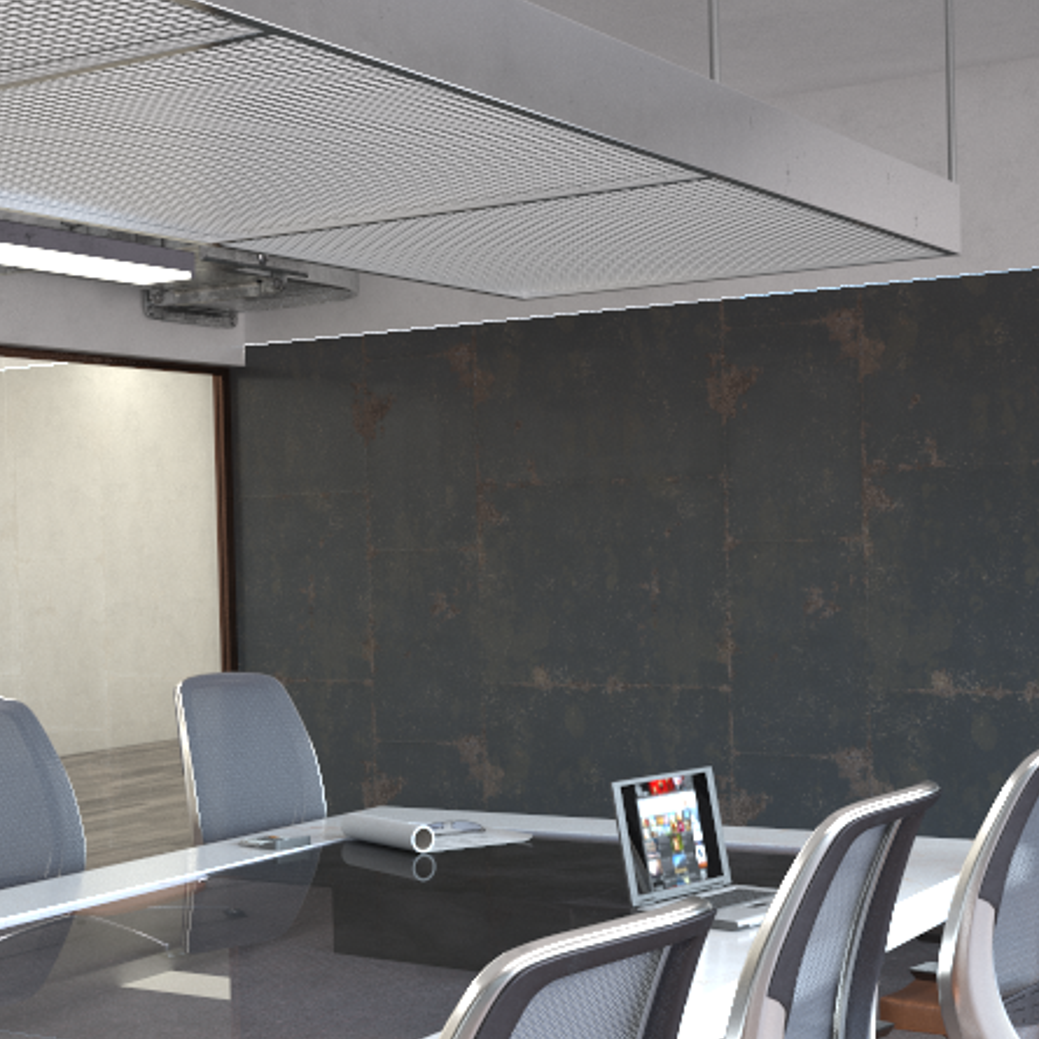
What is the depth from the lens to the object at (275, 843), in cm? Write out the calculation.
Edges: (240, 843), (310, 843)
Actual span parallel to the image plane ≈ 18.6 cm
Apparent span = 310 − 240 = 70 px
Focal length ≈ 2070 px
Distance = focal length × actual span ÷ apparent span = 2070 × 18.6 ÷ 70 = 550.0 cm
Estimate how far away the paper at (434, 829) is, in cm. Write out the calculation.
Edges: (338, 823), (529, 841)
Actual span parallel to the image plane ≈ 51.2 cm
Apparent span = √((529 − 338)² + (841 − 823)²) = 192 px
Distance = focal length × actual span ÷ apparent span = 2070 × 51.2 ÷ 192 = 552.0 cm
